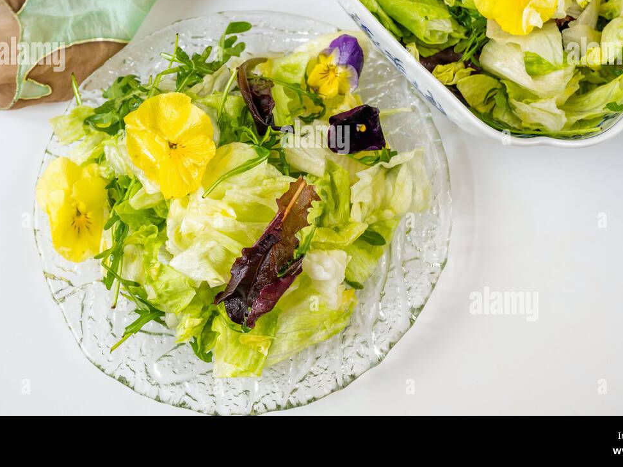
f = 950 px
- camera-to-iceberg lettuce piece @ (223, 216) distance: 446 millimetres
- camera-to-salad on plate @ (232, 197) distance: 452 millimetres
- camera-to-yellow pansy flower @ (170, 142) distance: 440 millimetres
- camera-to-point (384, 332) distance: 502 millimetres
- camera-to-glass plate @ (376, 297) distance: 506 millimetres
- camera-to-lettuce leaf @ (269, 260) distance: 437 millimetres
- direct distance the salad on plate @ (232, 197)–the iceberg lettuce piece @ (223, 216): 11 millimetres
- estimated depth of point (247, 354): 464 millimetres
